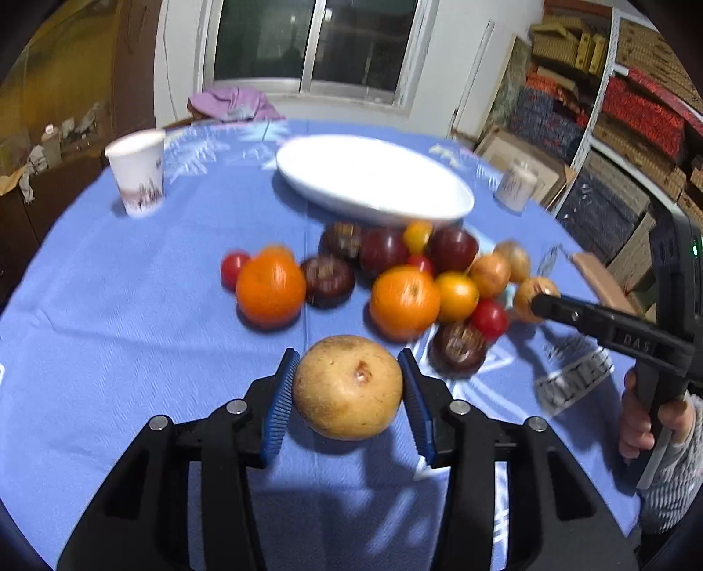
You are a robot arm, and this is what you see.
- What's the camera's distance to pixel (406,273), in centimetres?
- 17 centimetres
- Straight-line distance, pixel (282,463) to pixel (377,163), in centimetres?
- 41 centimetres
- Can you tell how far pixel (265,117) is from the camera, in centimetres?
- 87 centimetres
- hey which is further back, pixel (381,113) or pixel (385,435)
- pixel (381,113)
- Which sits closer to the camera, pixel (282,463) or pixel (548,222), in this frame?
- pixel (282,463)
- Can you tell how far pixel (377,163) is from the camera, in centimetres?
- 39 centimetres
